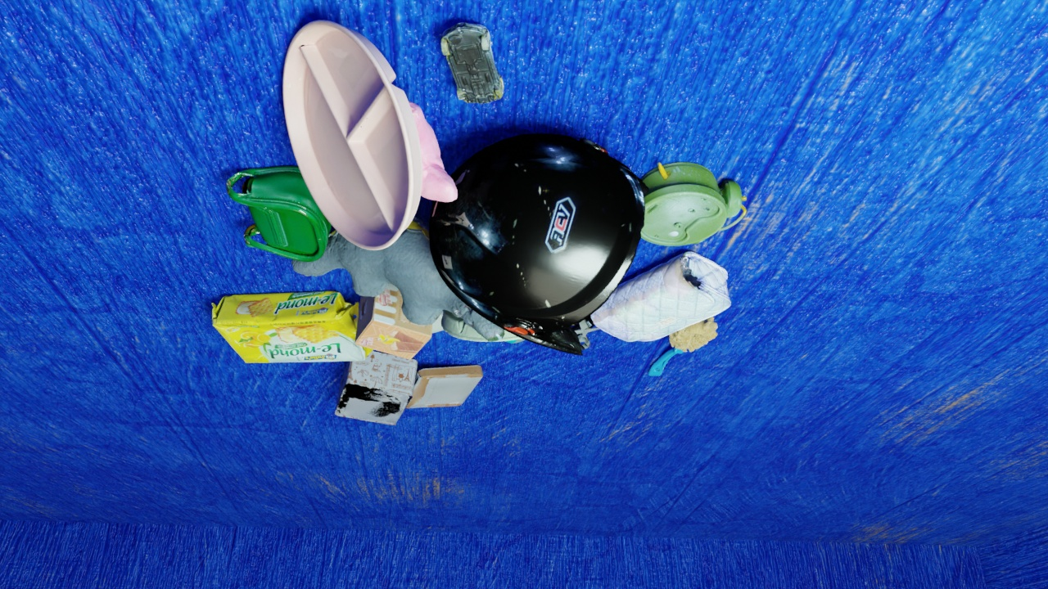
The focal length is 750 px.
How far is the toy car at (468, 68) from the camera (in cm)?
76.7
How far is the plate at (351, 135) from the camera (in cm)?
76.0
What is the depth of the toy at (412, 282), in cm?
100.1
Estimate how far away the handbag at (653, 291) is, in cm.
115.9
